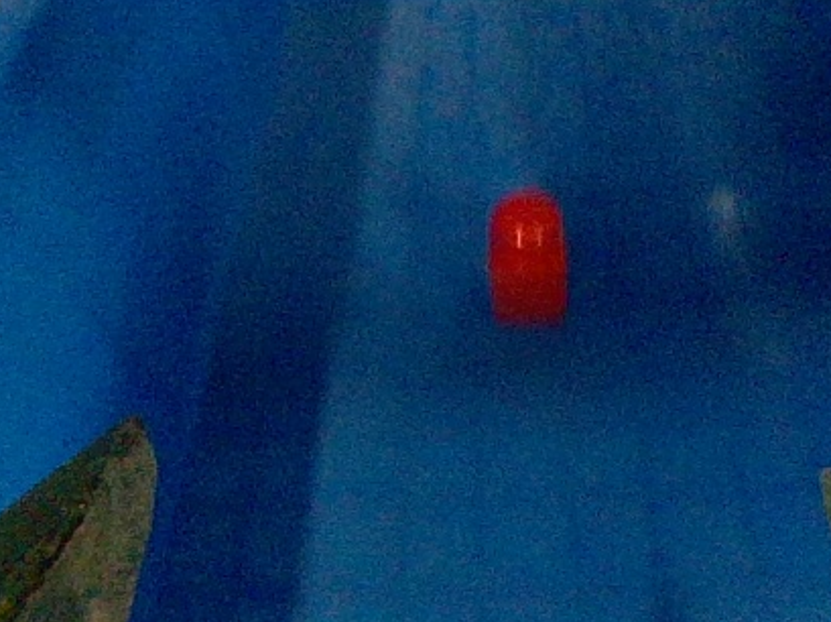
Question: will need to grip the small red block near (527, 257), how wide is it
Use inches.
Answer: 1.2 inches

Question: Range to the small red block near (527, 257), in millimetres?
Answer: 313 millimetres

